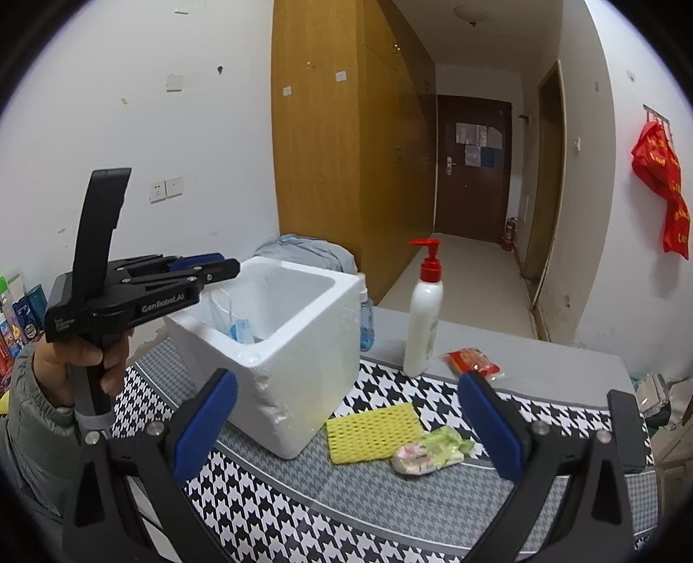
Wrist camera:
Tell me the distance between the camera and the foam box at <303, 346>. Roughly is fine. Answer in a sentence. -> The depth at the foam box at <303, 346> is 23 centimeters.
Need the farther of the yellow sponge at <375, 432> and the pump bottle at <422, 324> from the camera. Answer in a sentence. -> Between the yellow sponge at <375, 432> and the pump bottle at <422, 324>, the greater distance from the camera belongs to the pump bottle.
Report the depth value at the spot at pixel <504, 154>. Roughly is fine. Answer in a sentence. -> The spot at pixel <504, 154> has a depth from the camera of 270 centimeters.
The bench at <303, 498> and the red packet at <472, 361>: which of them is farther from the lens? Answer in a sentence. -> From the camera's viewpoint, the farther of the bench at <303, 498> and the red packet at <472, 361> is the red packet.
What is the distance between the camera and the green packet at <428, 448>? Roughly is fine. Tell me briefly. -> The green packet at <428, 448> sits 24 centimeters from the camera.
